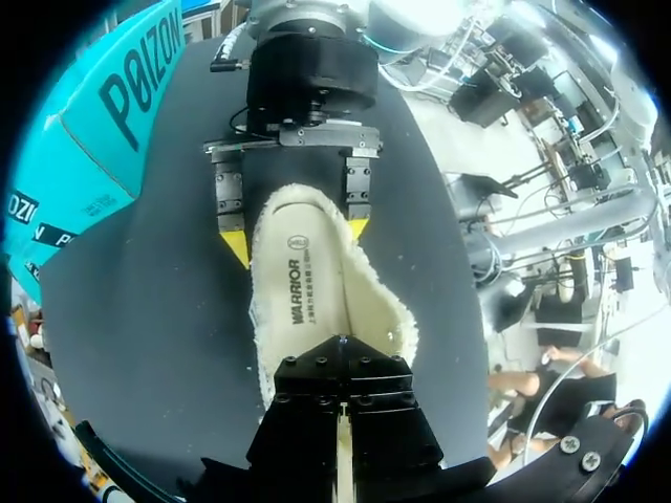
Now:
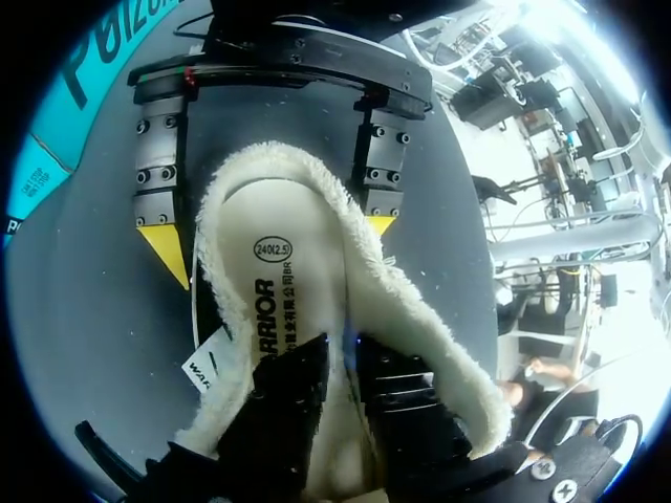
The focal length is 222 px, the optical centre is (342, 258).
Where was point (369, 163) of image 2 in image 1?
[348, 190]
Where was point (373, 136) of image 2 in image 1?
[348, 174]
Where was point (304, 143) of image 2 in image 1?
[311, 180]
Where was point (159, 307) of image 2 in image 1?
[228, 284]
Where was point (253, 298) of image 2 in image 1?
[287, 270]
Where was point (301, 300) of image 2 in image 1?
[315, 270]
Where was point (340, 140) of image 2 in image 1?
[338, 172]
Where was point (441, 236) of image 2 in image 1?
[417, 230]
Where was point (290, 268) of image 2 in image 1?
[308, 252]
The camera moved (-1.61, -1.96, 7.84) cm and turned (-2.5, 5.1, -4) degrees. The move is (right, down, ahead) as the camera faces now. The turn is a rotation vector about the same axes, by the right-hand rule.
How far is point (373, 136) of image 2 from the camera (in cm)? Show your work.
Match in image 1: (348, 174)
Lens distortion: too large to triangulate
Depth by eye ≈ 8.7 cm
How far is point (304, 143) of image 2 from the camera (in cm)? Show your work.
Match in image 1: (311, 180)
Lens distortion: too large to triangulate
Depth by eye ≈ 13.3 cm
